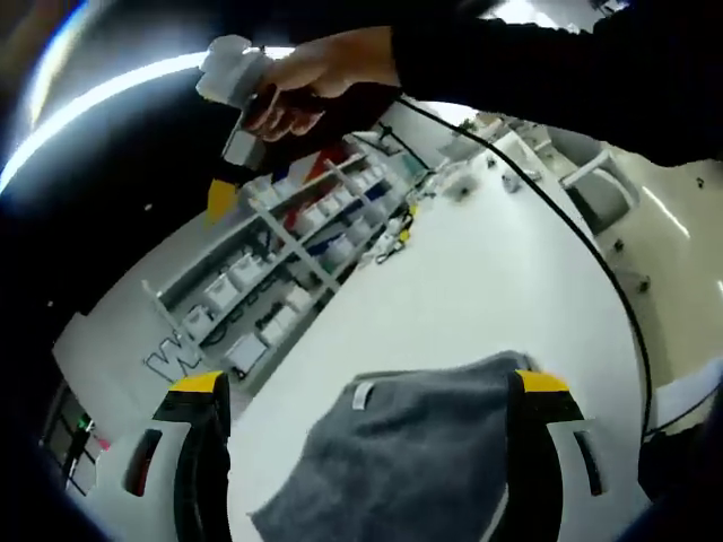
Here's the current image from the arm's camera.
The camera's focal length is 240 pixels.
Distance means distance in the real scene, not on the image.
* **dist pixel (569, 277) to pixel (275, 382):** 1005 millimeters
* **closest to lens, pixel (275, 382) or pixel (242, 85):** Pixel (242, 85)
* **pixel (537, 272) z-depth:** 272 millimeters
* **pixel (472, 311) depth value:** 335 millimeters
